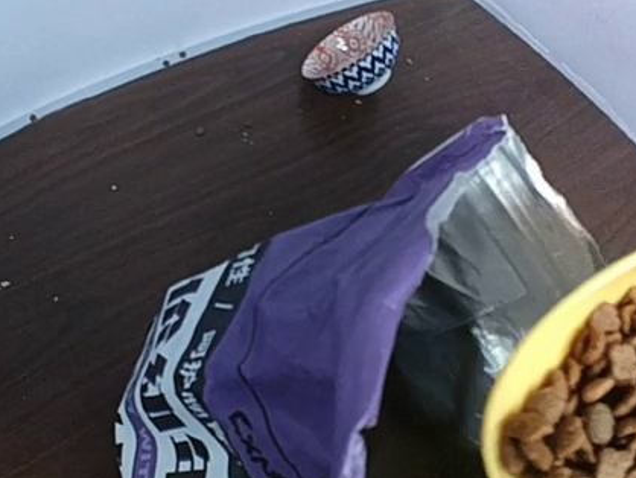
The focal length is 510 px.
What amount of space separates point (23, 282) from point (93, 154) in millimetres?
152

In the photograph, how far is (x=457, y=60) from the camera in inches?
25.09

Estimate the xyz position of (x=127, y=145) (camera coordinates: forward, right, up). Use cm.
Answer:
(49.5, -19.5, 9.6)

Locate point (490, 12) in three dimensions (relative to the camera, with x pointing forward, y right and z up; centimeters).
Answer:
(71.9, 26.9, 35.4)

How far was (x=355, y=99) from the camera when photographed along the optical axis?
56.8 centimetres

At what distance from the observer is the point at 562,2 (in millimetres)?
661

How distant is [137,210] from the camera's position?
457mm

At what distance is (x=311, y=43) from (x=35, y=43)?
1.085ft

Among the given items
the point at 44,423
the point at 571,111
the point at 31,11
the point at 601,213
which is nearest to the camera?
the point at 44,423

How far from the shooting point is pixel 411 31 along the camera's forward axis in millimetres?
660

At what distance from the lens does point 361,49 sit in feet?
1.750

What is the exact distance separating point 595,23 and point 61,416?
80.9 cm

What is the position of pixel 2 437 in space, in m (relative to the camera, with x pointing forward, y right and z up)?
(0.333, -0.251, -0.156)

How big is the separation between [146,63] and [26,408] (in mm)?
413

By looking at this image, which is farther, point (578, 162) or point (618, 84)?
point (618, 84)

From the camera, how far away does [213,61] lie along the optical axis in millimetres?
577

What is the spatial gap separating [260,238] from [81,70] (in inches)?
11.86

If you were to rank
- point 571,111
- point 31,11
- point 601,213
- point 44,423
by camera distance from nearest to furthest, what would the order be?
point 44,423
point 31,11
point 601,213
point 571,111

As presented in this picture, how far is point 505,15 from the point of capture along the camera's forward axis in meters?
0.749

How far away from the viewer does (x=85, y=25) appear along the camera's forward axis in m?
0.487

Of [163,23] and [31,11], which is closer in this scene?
[31,11]

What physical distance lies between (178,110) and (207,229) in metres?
0.157

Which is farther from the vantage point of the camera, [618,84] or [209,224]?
[618,84]
